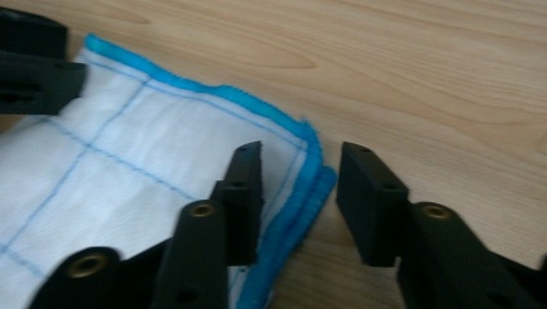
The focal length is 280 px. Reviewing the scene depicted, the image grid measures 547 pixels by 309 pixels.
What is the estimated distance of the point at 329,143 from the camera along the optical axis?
0.379ft

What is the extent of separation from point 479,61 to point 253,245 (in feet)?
0.451

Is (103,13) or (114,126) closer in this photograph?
(114,126)

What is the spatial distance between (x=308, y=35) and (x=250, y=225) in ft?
0.371

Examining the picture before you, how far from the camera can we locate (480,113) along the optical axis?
4.79 inches

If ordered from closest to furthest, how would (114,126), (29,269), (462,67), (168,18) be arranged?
(29,269), (114,126), (462,67), (168,18)

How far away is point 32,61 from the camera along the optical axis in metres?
0.115

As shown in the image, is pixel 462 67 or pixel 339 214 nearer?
pixel 339 214

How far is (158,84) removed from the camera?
124mm

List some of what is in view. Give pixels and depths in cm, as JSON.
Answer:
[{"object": "cloth", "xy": [149, 155], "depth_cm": 10.0}]

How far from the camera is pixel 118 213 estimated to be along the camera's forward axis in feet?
0.301

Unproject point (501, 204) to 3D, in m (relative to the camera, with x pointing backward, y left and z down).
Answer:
(-0.106, -0.087, 0.019)

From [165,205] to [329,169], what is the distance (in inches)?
2.24

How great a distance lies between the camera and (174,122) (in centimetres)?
10.7

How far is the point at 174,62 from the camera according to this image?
5.73 inches

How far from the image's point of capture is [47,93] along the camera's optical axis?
0.122 metres

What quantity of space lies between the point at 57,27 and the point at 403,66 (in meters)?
0.171

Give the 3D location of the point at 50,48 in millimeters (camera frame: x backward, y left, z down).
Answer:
(-139, 111, -53)
